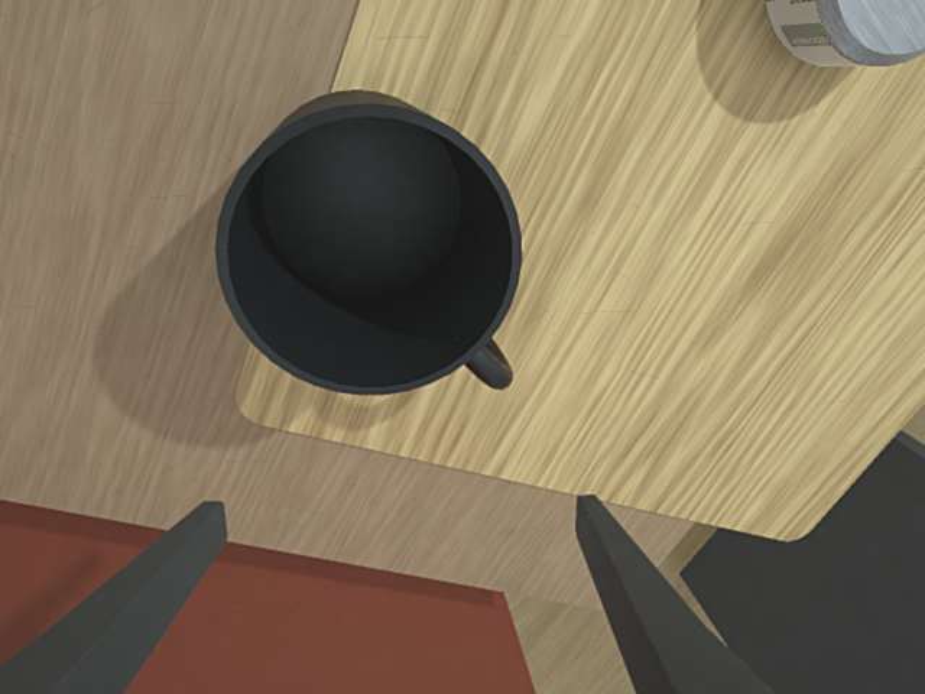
[request] Please find the distance between the mug at pixel (x=370, y=247) and the gripper's fingertips. Report lengths in meters. A rough figure will do. Answer in JSON.
[reply] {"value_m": 0.15}
[request] In camera terms, does the TCP go up or down to point at the spot at (x=52, y=184)? Answer in JSON.
[reply] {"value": "up"}
[request] Do you need to move left to be aligned with the spot at (x=3, y=78)? Answer in JSON.
[reply] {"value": true}
[request] How much more must the gripper move forward for its fingers to be level with the spot at (x=656, y=117), in meters? A rough figure will do. Answer in JSON.
[reply] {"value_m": 0.16}
[request] To aim at the spot at (x=656, y=117), where should the TCP go, across and up or down, in meters? A rough figure will do. Answer in JSON. Use signs: + is right and down.
[reply] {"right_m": 0.10, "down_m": -0.10}
[request] As viewed from the wrist camera, by how much is the spot at (x=3, y=78) above or below the gripper's line, in meters? A rough figure will do. Answer in JSON. Use signs: + is down.
[reply] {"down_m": -0.10}
[request] 0.3 m forward along the gripper axis — would that still leave it short of the spot at (x=52, y=184)? Answer in JSON.
[reply] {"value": false}
[request] Quick check: fingertips to the spot at (x=3, y=78), along the approach axis, how far, in meters? A rough figure will do. Answer in JSON.
[reply] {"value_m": 0.11}
